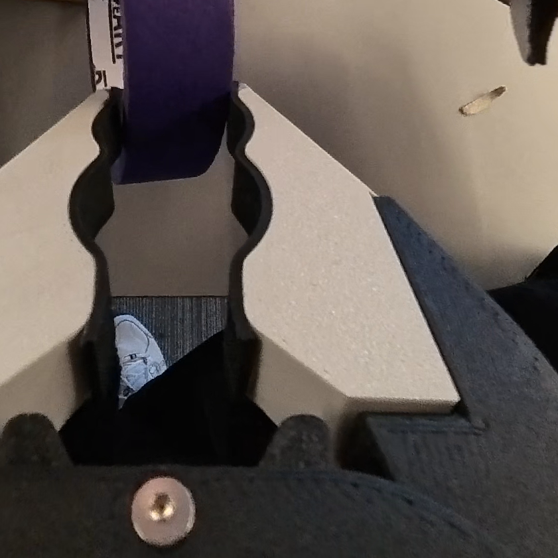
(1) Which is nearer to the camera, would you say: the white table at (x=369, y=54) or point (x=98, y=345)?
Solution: point (x=98, y=345)
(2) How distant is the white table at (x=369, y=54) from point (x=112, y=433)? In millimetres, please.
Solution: 346
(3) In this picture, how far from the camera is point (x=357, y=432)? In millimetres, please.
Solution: 72
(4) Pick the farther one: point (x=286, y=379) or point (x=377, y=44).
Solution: point (x=377, y=44)
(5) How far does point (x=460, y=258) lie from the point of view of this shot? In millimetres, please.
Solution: 356
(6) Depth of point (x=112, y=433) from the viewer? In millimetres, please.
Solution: 453
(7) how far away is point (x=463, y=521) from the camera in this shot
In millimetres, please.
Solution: 61
